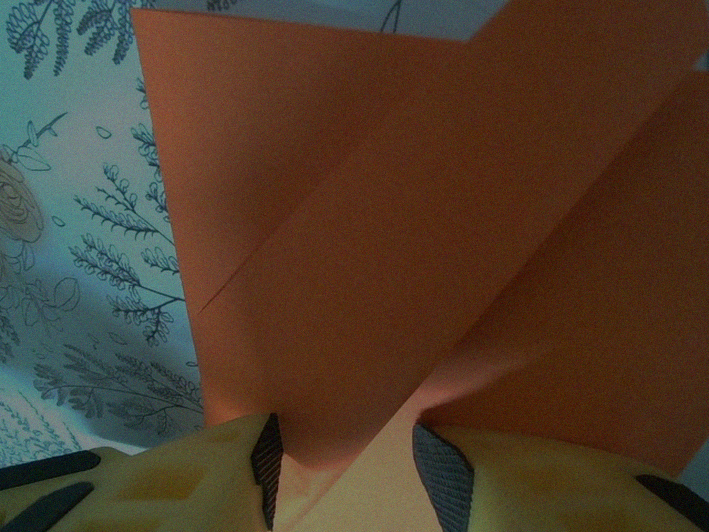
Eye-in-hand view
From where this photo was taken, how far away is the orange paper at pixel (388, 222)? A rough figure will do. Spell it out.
three inches

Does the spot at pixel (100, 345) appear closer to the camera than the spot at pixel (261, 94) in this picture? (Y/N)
N

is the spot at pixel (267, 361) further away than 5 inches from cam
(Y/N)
N

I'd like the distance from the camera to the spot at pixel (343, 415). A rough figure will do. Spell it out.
three inches

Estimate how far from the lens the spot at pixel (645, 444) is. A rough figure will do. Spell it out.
three inches

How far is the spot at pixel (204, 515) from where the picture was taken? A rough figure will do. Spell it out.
two inches

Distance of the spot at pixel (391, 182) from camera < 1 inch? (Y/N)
N

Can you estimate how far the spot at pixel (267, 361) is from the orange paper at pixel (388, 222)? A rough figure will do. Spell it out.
two inches

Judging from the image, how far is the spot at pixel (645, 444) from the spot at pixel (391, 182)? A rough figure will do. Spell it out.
two inches

